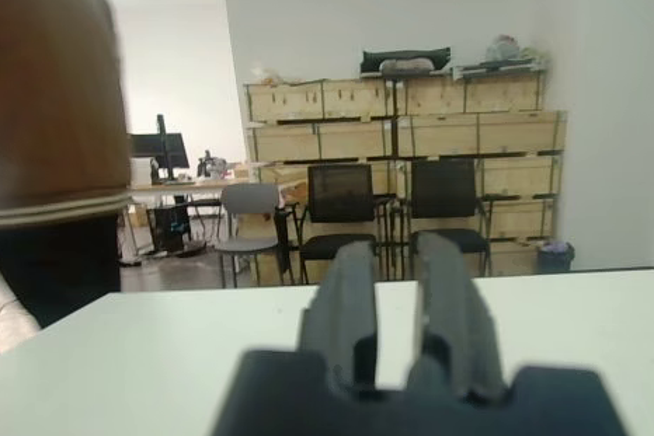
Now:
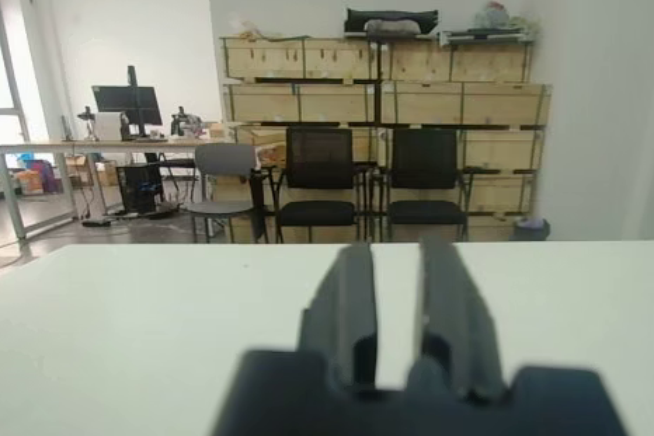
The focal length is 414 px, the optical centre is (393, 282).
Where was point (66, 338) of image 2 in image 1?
[111, 393]
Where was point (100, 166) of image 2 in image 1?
[131, 208]
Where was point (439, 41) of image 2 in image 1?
[453, 75]
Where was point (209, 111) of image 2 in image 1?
[234, 153]
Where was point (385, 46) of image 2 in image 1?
[400, 84]
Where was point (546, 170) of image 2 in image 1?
[566, 193]
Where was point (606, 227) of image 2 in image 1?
[633, 248]
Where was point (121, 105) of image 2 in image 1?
[151, 151]
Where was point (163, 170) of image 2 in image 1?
[190, 210]
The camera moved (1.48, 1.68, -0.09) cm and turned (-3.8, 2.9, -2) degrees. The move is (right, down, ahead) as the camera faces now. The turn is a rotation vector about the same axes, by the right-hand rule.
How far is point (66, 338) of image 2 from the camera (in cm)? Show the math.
Same point in image 1: (111, 393)
Lens distortion: small
With the camera's turn undone = (111, 393) rotated by (3.8, -2.9, 2) degrees = (80, 357)
Shift in y = 357 - 338 = 19 px
Pixels from centre = 357 - 282 = 75 px
Depth = (focal length * move down - pixels from centre * move ahead) / shift = (414 * 1.68 - 75 * (-0.09)) / 19 = (695.52 - (-6.75)) / 19 = 702.27 / 19 = 37.0 cm
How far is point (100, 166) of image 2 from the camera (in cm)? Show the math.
Same point in image 1: (131, 208)
Lens distortion: small
With the camera's turn undone = (131, 208) rotated by (3.8, -2.9, 2) degrees = (100, 166)
Shift in x = 100 - 100 = 0 px, too small to triangulate
Depth by eye ≈ 372.9 cm
